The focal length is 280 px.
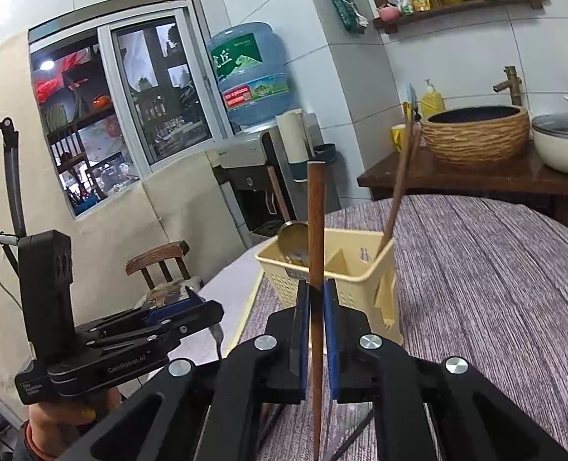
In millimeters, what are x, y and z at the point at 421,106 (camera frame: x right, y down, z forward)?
(560, -517, 972)

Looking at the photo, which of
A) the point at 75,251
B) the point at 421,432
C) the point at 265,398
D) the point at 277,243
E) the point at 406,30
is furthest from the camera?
the point at 406,30

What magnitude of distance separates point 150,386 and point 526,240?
0.529 meters

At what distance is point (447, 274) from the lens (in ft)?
1.214

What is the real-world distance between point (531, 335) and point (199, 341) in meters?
0.495

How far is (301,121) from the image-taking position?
0.832 meters

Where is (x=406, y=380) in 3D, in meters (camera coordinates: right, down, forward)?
(0.032, 0.041, 0.062)

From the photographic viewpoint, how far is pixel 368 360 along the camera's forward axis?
75 millimetres

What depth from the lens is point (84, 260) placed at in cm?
82.1

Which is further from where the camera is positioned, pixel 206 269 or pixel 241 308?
pixel 206 269

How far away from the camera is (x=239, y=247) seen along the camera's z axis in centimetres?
124.4

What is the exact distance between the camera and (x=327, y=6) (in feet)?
2.471

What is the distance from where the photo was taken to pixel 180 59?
1.007m

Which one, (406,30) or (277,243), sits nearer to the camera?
(277,243)

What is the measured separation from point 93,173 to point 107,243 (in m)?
0.319

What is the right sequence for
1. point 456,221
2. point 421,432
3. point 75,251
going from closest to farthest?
point 421,432 → point 456,221 → point 75,251

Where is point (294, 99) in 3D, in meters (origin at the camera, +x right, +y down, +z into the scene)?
(0.031, -0.510, 1.001)

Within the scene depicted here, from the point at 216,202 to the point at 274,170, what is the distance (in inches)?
14.16

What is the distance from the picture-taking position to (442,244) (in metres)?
0.438

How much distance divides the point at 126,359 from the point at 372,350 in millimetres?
133

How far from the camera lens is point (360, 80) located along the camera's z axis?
90.4cm

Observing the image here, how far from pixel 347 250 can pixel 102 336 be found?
0.842ft
